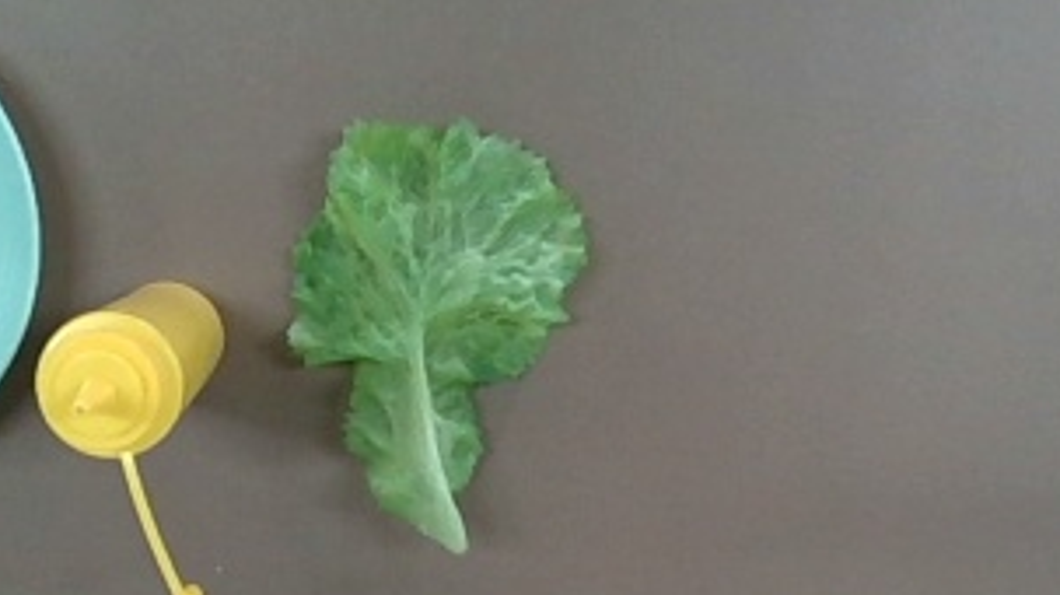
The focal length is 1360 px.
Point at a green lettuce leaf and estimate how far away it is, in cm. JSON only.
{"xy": [439, 257], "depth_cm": 54.8}
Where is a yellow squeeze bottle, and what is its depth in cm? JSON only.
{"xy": [127, 362], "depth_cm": 42.5}
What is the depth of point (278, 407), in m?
0.581
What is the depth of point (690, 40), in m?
0.540
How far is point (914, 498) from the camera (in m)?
0.581
